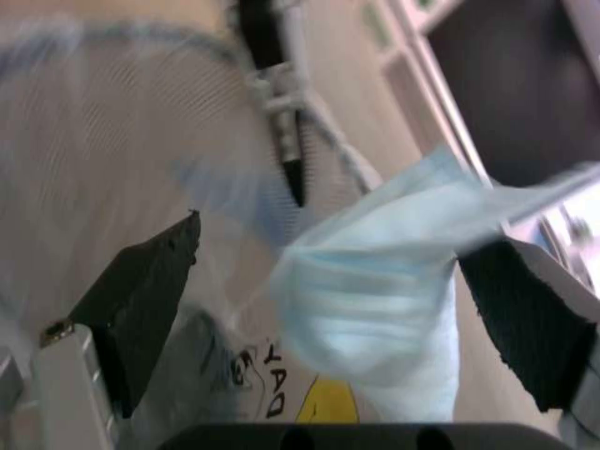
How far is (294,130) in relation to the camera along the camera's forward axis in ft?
0.643

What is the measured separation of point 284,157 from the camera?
20.8cm

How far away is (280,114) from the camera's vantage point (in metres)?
0.189

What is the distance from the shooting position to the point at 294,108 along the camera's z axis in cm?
18.8

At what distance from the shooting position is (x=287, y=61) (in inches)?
6.71

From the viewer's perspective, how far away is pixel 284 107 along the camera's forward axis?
18.6cm

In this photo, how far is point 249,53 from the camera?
170 millimetres

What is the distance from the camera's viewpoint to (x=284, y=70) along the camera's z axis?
0.173 meters
